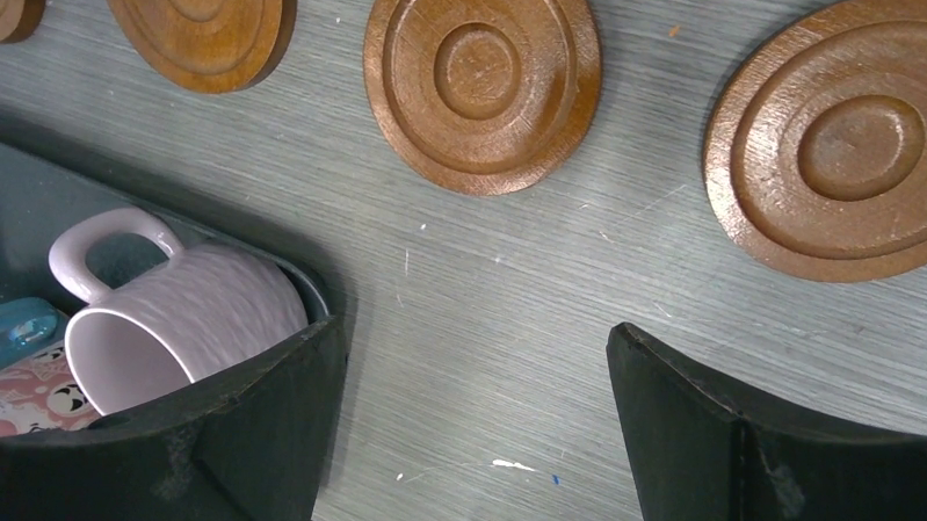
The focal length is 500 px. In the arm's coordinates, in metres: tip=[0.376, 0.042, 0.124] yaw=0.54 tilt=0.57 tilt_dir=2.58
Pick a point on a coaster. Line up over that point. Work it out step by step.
Coaster: at (483, 53)
Where the gripper would land: (541, 225)
Error right in the image ≈ -0.027 m
Error up in the image ≈ 0.079 m
Image right, in the arm's axes = (cos(yaw), sin(yaw)) = (cos(0.54), sin(0.54)) = (0.858, 0.514)
Image up, in the arm's axes = (-sin(yaw), cos(yaw)) = (-0.514, 0.858)
Move = error right × image right + error up × image up = -0.027 × (0.858, 0.514) + 0.079 × (-0.514, 0.858) = (-0.064, 0.054) m
Goal = tip + move = (0.376, 0.042) + (-0.064, 0.054) = (0.312, 0.096) m
Distance to move = √((-0.064)² + 0.054²) = 0.084 m
Lined up to begin with (within 0.02 m)? 0.084 ≥ 0.02, so no
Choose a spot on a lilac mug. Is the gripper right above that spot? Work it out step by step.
Lilac mug: at (210, 309)
Where the gripper would land: (541, 225)
Error right in the image ≈ -0.165 m
Error up in the image ≈ -0.043 m
Image right, in the arm's axes = (cos(yaw), sin(yaw)) = (cos(0.54), sin(0.54)) = (0.858, 0.514)
Image up, in the arm's axes = (-sin(yaw), cos(yaw)) = (-0.514, 0.858)
Move = error right × image right + error up × image up = -0.165 × (0.858, 0.514) + (-0.043) × (-0.514, 0.858) = (-0.119, -0.122) m
Goal = tip + move = (0.376, 0.042) + (-0.119, -0.122) = (0.257, -0.080) m
Distance to move = √((-0.119)² + (-0.122)²) = 0.170 m
Lined up (within 0.02 m)? 0.170 ≥ 0.02, so no
